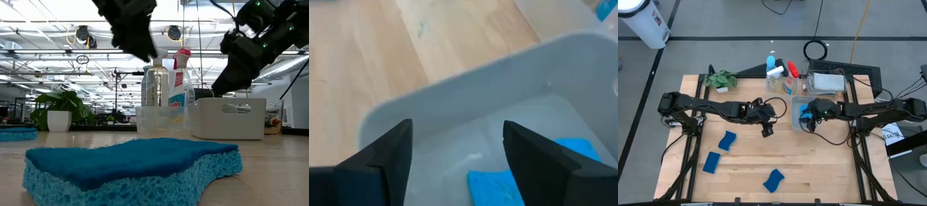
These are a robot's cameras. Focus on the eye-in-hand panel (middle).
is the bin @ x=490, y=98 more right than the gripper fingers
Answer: yes
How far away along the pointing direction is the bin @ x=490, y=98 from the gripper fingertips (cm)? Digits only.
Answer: 7.9
